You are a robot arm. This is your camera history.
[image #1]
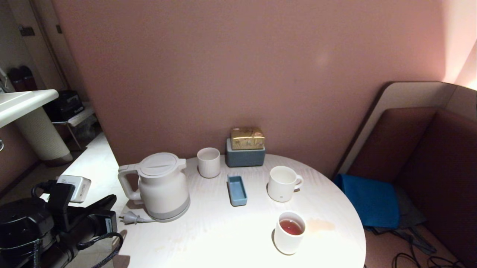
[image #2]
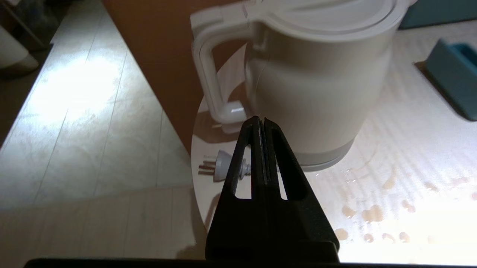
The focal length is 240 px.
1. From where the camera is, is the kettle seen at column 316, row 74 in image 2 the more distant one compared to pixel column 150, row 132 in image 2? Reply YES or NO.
NO
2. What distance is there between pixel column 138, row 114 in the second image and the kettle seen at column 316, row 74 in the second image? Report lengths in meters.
approx. 1.37 m
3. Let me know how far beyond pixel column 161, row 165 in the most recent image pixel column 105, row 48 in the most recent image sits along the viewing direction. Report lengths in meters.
approx. 0.59 m
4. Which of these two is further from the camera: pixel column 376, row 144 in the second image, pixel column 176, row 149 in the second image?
pixel column 176, row 149 in the second image
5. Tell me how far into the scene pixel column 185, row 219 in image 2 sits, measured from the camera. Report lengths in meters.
approx. 1.05 m
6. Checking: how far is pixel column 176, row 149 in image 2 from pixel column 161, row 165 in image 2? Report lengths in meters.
approx. 0.11 m
